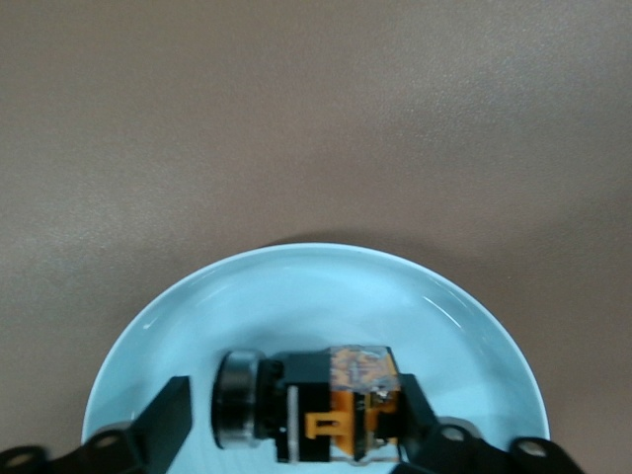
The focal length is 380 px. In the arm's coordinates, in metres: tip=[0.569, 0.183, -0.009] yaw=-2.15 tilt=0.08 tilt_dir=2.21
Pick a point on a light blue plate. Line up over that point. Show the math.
Light blue plate: pixel (326, 297)
Where the gripper would land: (295, 385)
Offset right in the image ≈ 0.014 m
Offset up in the image ≈ 0.039 m
Image right, in the arm's axes = (cos(yaw), sin(yaw)) = (cos(-2.15), sin(-2.15)) = (-0.547, -0.837)
Image up, in the arm's axes = (-sin(yaw), cos(yaw)) = (0.837, -0.547)
Move = offset right · image right + offset up · image up = 0.014 · (-0.547, -0.837) + 0.039 · (0.837, -0.547) = (0.025, -0.033) m
New position = tip + move = (0.569, 0.183) + (0.025, -0.033) = (0.594, 0.150) m
Length of the move = √(0.025² + (-0.033)²) = 0.041 m
Lined up to begin with (within 0.02 m)? 0.041 ≥ 0.02, so no
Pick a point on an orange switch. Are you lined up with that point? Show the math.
Orange switch: pixel (316, 405)
Where the gripper would land: (295, 385)
Offset right in the image ≈ 0.010 m
Offset up in the image ≈ 0.012 m (as if seen from straight overhead; perspective puts the point's pixel below the landing spot)
Image right, in the arm's axes = (cos(yaw), sin(yaw)) = (cos(-2.15), sin(-2.15)) = (-0.547, -0.837)
Image up, in the arm's axes = (-sin(yaw), cos(yaw)) = (0.837, -0.547)
Move = offset right · image right + offset up · image up = 0.010 · (-0.547, -0.837) + 0.012 · (0.837, -0.547) = (0.005, -0.015) m
New position = tip + move = (0.569, 0.183) + (0.005, -0.015) = (0.574, 0.168) m
Length of the move = √(0.005² + (-0.015)²) = 0.016 m
Lined up (within 0.02 m)? 0.016 < 0.02, so yes
